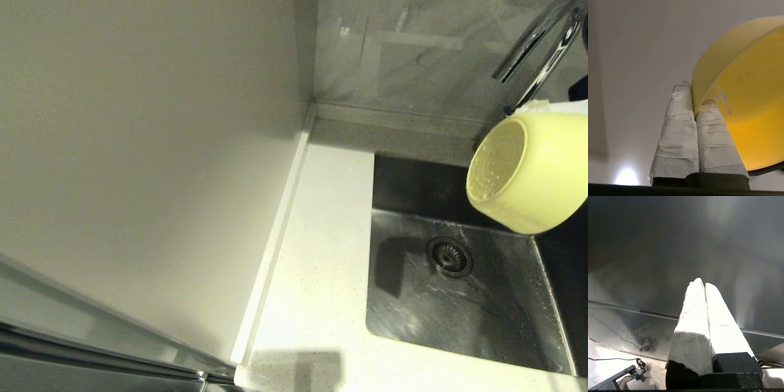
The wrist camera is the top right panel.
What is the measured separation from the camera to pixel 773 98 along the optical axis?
0.195 meters

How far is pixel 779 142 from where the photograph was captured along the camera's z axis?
0.632 ft

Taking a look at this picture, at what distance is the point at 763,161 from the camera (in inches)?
7.38

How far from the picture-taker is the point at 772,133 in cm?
19.7

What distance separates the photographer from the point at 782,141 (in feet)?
0.629

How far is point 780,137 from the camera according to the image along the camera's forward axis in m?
0.193

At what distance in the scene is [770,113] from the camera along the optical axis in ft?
0.656

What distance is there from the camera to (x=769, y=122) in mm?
200

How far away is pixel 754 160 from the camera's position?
0.188 m
